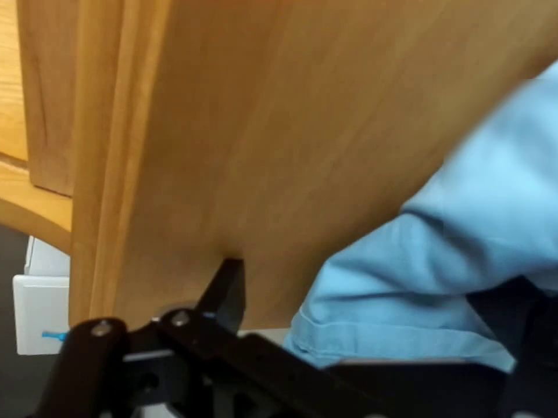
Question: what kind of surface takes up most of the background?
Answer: Smooth brown wood panel

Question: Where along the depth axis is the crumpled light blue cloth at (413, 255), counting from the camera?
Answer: approximately 127 mm

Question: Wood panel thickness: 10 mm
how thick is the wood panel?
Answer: 10 mm

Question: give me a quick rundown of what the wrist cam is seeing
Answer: A plain brown wooden panel with a grooved edge fills most of the view, with more wood at the left. Light blue fabric with folds comes in from the right, and black gripper parts run along the bottom. At the lower left there's a white object with a small blue mark against a dark grey area.

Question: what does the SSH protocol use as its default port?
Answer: Port 22

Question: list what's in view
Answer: Wood panels, blue fabric, black gripper parts, white object

